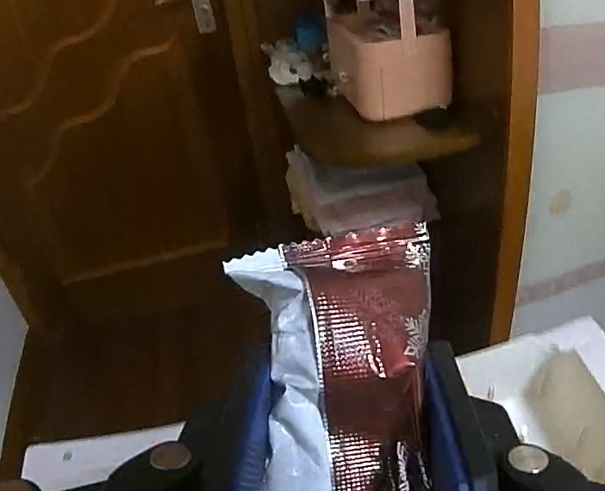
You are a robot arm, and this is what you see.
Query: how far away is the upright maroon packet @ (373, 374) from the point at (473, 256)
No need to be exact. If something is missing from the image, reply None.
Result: roughly 1.0 meters
